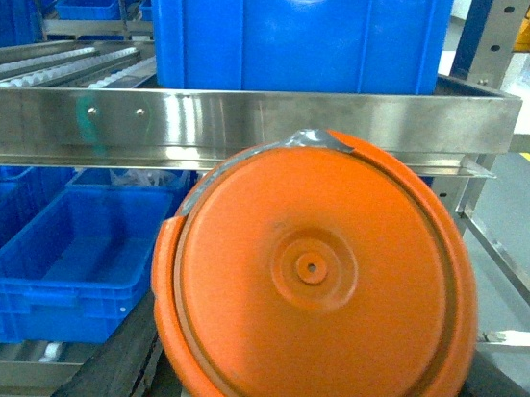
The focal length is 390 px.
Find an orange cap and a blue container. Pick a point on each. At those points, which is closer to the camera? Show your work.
Orange cap: pixel (313, 276), depth ≈ 6.4 cm
Blue container: pixel (315, 12), depth ≈ 40.9 cm
Compare the depths: 6.4 < 40.9
Closer to the camera: orange cap
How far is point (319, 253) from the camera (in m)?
0.06
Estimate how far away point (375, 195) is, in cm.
6.5
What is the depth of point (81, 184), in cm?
115.7
